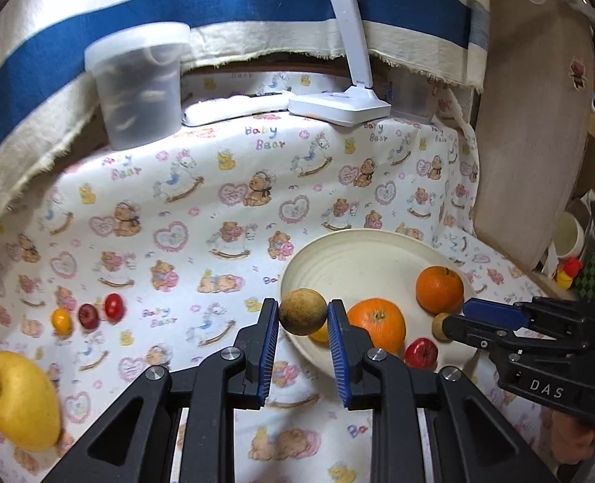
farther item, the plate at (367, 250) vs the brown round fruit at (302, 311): plate
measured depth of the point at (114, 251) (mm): 201
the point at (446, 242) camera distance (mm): 368
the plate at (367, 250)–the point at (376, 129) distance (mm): 142
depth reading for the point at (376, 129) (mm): 260
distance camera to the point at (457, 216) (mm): 393
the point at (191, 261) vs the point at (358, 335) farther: point at (191, 261)
